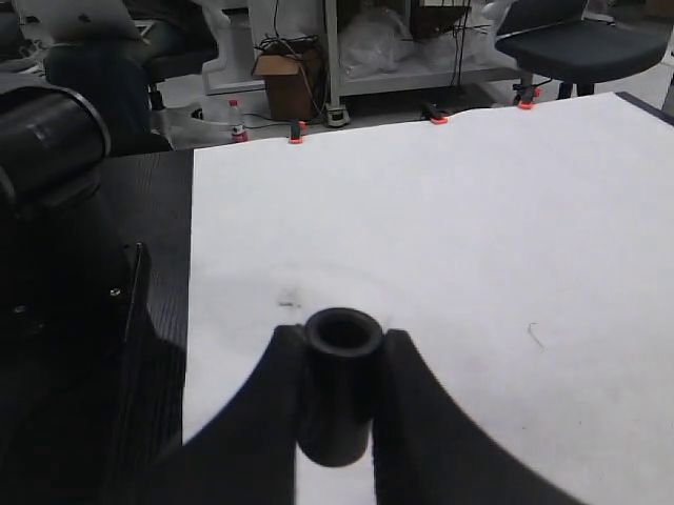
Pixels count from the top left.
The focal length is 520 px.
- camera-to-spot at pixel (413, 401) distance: 8.8 centimeters
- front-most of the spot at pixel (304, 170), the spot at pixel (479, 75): the spot at pixel (304, 170)
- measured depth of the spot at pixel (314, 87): 230.8 centimeters
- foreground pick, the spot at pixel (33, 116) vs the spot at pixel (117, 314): the spot at pixel (33, 116)
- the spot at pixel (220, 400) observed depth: 34.1 centimeters
